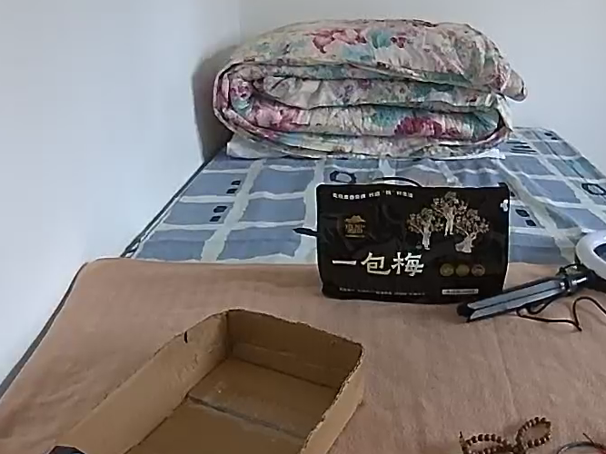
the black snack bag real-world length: 0.24 m
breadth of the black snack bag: 0.15 m
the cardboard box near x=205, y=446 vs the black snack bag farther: the black snack bag
